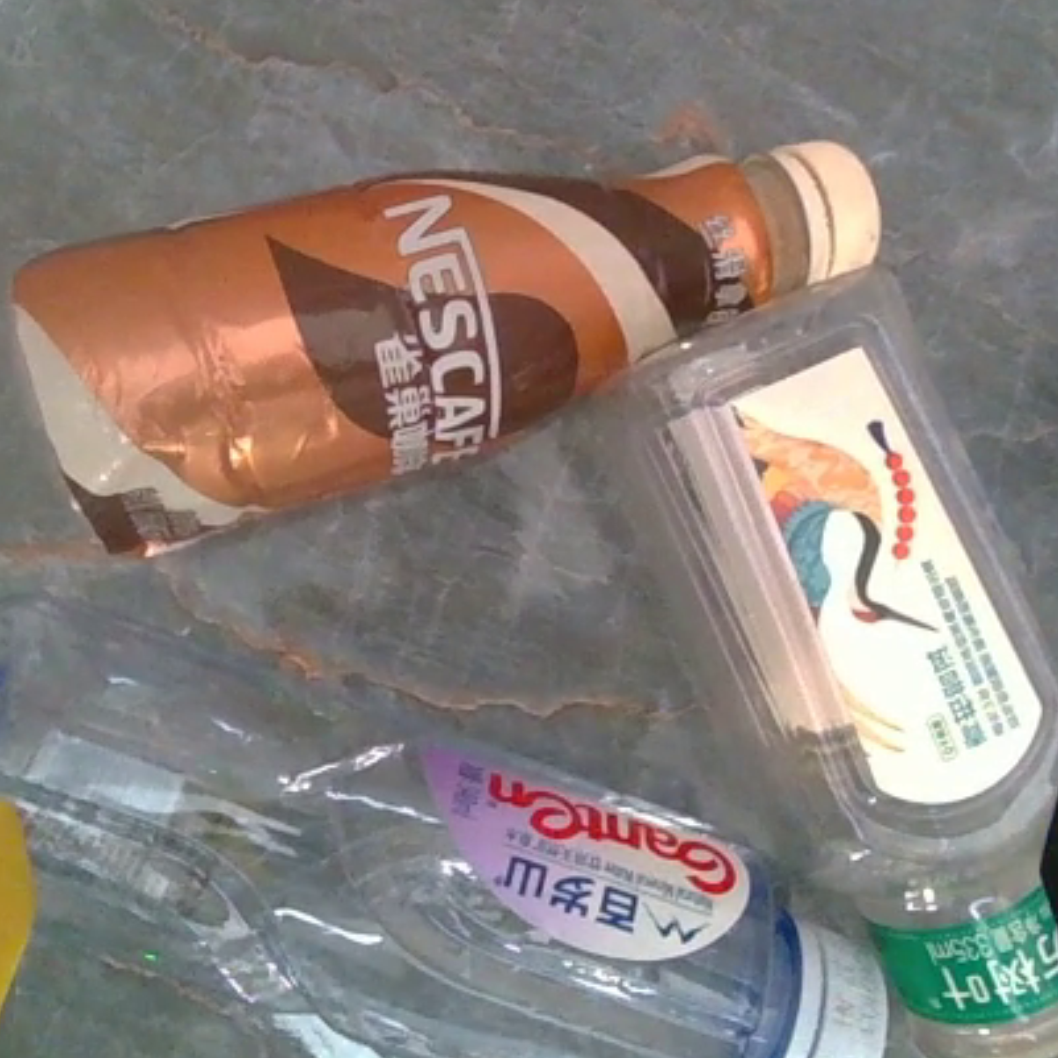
**Question:** camera fixed. does the bottle @ (312,346) move left or right to get centred horizontally?
**Answer:** Right.

**Question:** Based on the image, is the bottle @ (312,346) less than 0.07 m across?
**Answer:** Yep.

